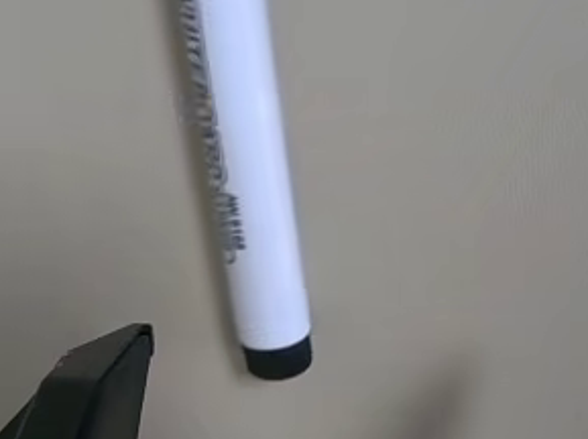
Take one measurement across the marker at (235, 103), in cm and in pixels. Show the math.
Actual span ≈ 1.6 cm
Opposite edges: (194, 109), (277, 98)
Apparent span = √((277 − 194)² + (109 − 98)²) = 84 px
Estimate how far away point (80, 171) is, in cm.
16.2
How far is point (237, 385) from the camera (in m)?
0.19
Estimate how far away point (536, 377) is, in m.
0.19
